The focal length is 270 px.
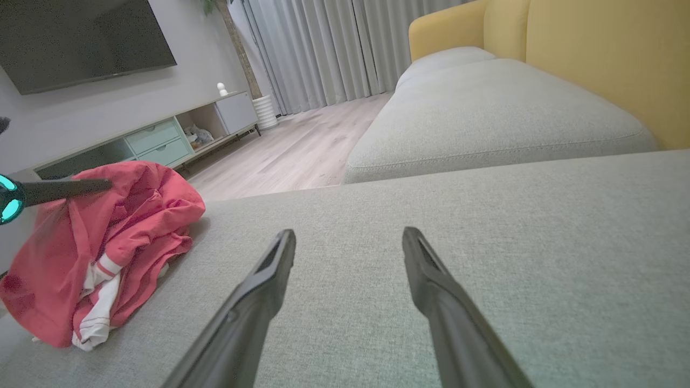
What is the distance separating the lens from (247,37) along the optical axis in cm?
331.8

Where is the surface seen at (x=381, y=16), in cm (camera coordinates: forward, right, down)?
(295.4, 41.0, -225.4)

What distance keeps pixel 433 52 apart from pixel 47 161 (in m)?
2.846

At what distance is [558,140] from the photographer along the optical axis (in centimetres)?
43.1

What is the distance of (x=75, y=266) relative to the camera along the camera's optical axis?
0.785ft

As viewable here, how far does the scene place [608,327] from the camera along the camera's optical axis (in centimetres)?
13.2

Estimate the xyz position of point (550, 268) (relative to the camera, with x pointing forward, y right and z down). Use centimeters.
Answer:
(17.0, 13.3, 3.4)

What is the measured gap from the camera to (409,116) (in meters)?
0.649

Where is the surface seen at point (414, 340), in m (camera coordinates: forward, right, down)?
(0.154, 0.040, 0.073)

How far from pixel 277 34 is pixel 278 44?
11.9 centimetres

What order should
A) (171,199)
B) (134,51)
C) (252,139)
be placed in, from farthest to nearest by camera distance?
1. (252,139)
2. (134,51)
3. (171,199)

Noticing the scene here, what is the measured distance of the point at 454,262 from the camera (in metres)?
0.195

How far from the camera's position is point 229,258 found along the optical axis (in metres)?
0.280

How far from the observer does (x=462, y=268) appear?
7.43 inches

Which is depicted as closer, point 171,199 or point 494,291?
point 494,291

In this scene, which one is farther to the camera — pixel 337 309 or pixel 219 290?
pixel 219 290

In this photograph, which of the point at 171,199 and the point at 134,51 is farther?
the point at 134,51

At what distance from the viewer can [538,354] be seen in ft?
0.431

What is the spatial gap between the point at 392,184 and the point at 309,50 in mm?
3659

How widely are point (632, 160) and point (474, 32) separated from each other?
2.438 meters

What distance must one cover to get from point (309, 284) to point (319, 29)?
3774 millimetres

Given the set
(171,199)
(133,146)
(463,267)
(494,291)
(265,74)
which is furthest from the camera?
(265,74)

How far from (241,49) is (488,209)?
349.8 centimetres
